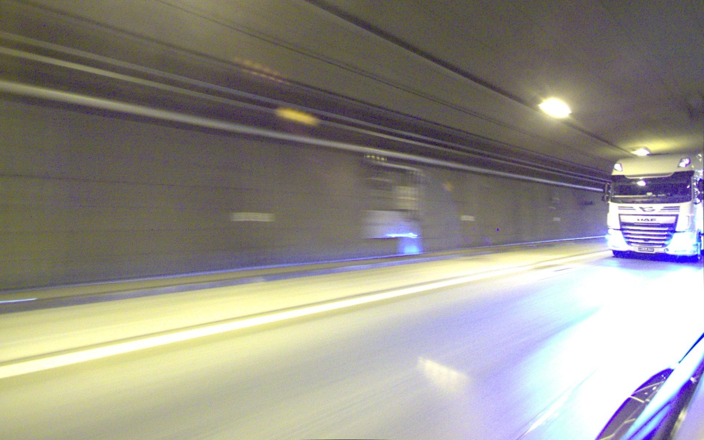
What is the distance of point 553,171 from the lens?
20.7 meters

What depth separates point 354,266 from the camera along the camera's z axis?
1020 cm

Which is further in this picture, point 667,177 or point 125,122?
point 667,177

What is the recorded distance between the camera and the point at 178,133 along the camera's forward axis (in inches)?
324

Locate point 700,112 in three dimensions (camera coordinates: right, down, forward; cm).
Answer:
(1134, -318, 1171)

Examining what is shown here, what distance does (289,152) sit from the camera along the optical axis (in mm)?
10104

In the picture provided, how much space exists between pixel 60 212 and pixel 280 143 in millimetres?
5094

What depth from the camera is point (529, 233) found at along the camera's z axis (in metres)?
19.7

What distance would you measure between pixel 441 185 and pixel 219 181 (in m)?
9.14

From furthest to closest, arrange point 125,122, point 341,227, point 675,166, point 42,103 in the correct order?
point 675,166 > point 341,227 > point 125,122 > point 42,103

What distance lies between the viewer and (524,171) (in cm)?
1964

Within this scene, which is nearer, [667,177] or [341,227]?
[341,227]

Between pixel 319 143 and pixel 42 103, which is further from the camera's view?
pixel 319 143

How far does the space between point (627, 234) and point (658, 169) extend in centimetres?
243

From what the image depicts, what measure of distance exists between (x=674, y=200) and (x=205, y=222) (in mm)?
15276

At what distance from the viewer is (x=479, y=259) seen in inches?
500

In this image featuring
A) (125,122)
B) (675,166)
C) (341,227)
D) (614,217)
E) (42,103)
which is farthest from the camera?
(614,217)

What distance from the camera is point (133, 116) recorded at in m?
7.65

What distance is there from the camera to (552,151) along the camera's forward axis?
19134 mm

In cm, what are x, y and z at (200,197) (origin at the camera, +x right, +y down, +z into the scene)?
(-342, -42, 849)

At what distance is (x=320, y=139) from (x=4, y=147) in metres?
6.63

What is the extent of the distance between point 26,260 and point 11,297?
0.76 m

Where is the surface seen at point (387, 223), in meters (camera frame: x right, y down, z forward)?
(1.38, 0.26, 12.58)
